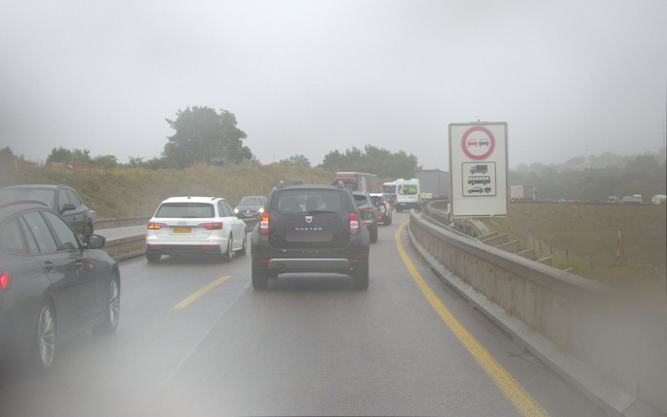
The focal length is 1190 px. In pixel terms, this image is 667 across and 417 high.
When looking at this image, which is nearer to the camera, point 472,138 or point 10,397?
point 10,397

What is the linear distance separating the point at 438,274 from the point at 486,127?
3.26 meters

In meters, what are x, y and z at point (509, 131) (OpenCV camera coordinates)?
(3.77, -1.52, 25.19)

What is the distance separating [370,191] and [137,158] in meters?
4.99

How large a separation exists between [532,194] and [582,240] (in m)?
1.40

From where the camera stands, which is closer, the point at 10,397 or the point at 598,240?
the point at 10,397

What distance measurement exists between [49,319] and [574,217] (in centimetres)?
1818

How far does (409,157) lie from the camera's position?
25415 mm

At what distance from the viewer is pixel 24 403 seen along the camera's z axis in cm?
834

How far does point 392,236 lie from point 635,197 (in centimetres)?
513

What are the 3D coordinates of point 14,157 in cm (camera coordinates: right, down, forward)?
(-218, -32, 820)

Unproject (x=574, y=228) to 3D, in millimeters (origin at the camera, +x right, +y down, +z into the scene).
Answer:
(5082, 513, 24907)

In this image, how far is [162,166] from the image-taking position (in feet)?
80.1

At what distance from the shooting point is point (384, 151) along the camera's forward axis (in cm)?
2540

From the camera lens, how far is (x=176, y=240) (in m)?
24.4

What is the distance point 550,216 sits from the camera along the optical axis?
25.0 meters

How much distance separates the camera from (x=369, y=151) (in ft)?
83.3

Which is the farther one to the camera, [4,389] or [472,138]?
[472,138]

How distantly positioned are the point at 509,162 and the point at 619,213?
8.28ft

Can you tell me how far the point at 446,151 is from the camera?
83.1ft

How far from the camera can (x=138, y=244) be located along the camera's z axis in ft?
80.1
